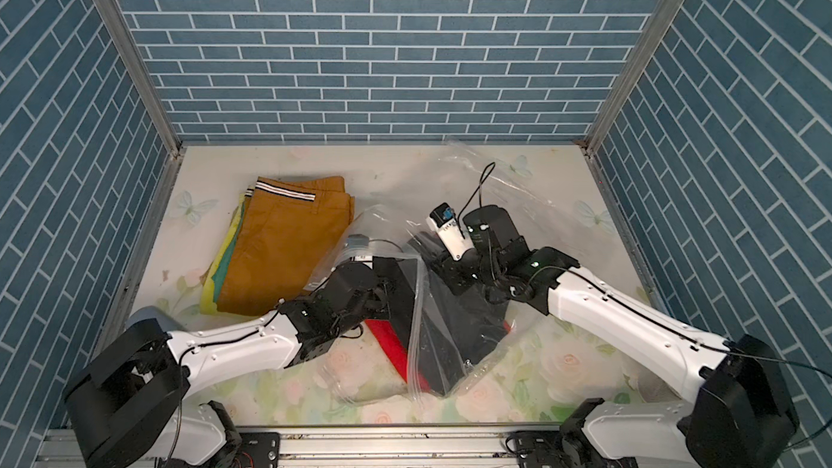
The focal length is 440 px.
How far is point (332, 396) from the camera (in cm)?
81.7
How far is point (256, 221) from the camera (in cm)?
92.8
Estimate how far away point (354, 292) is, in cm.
63.4
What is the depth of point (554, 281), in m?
0.57
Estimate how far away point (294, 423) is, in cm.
78.8
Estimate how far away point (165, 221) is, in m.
1.07
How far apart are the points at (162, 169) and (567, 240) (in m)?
1.08
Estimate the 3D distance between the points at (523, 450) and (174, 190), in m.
0.96
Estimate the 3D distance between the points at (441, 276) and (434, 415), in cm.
25.3
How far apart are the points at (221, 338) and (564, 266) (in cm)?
44.3
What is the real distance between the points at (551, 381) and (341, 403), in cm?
40.1
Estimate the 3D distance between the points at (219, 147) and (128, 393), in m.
0.86
